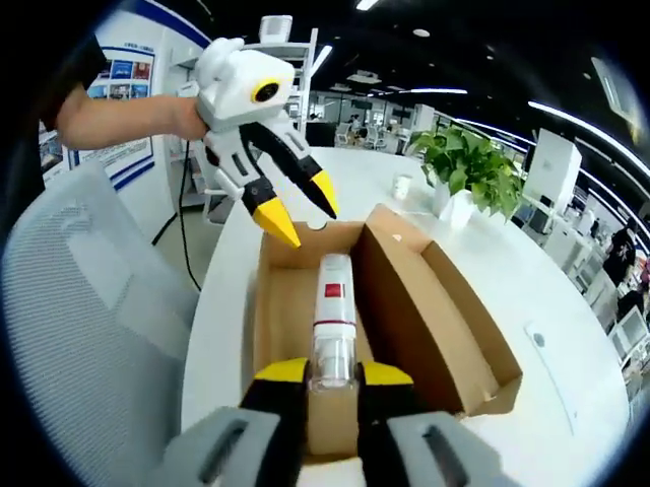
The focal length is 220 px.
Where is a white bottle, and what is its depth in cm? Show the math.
Pixel: (335, 319)
Endpoints: (314, 322), (354, 322)
Size in the image = 354 − 314 = 40 px
Real size ≈ 2.6 cm
Distance from the camera = focal length × real size / size in the image = 220 × 2.6 / 40 = 14.3 cm
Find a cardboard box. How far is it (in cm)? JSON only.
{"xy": [425, 325], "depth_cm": 18.9}
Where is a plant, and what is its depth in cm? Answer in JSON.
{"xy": [463, 159], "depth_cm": 44.7}
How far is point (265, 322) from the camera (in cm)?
23.5
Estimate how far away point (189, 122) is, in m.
0.14
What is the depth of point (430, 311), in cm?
21.2
